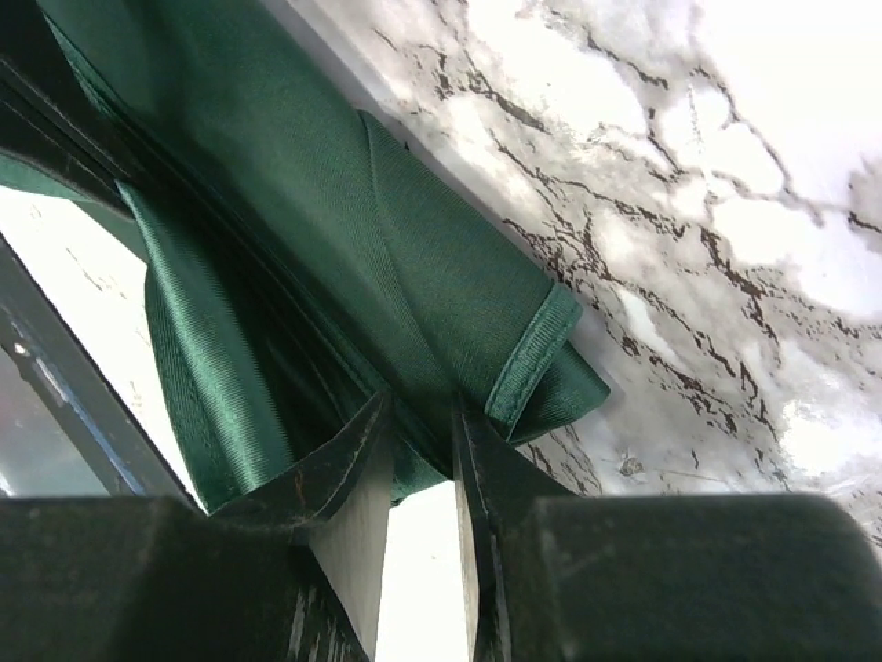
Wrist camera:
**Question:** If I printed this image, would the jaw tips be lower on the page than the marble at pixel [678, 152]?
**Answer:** yes

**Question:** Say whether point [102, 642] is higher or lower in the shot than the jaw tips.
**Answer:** lower

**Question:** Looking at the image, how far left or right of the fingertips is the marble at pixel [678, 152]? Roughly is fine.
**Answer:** right: 5cm

